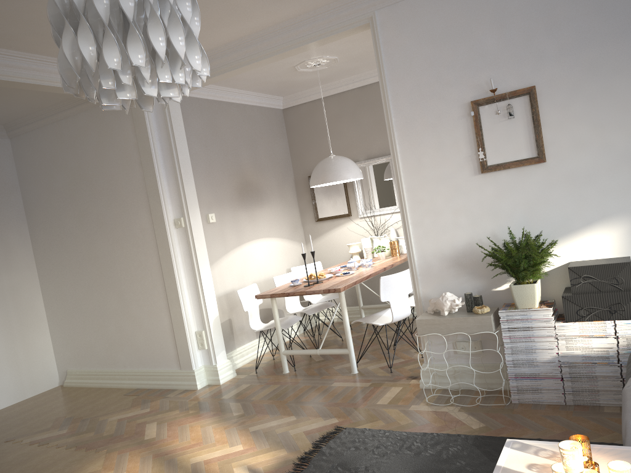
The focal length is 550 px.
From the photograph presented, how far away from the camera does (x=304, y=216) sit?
6731 millimetres

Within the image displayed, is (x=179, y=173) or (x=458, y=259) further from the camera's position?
(x=179, y=173)

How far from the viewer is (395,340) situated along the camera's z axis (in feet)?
16.5

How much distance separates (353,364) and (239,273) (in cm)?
168

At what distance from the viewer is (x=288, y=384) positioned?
4.55m

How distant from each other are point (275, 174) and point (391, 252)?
163cm

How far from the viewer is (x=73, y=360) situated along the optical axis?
5.72m

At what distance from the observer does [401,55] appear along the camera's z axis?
370cm

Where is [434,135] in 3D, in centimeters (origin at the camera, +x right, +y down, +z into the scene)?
(80, -74, 367)

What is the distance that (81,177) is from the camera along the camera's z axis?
5.26m

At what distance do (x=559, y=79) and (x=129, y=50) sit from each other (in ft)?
9.30

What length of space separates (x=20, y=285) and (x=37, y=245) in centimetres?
44

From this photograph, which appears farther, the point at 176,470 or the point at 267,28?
the point at 267,28

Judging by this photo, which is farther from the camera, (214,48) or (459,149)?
(214,48)

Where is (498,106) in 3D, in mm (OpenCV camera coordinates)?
(1152, -872, 3445)

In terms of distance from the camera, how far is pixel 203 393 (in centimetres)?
472

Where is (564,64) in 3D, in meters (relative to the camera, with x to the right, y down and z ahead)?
(1.47, -1.07, 3.23)

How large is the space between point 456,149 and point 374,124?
262cm

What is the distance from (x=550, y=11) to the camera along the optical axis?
323cm

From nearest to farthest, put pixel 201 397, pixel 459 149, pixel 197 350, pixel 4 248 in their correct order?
1. pixel 459 149
2. pixel 201 397
3. pixel 197 350
4. pixel 4 248

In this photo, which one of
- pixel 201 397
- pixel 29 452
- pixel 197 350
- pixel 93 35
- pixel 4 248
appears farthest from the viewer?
pixel 4 248

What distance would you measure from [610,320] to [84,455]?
11.4 ft

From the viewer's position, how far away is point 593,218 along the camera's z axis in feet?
10.7
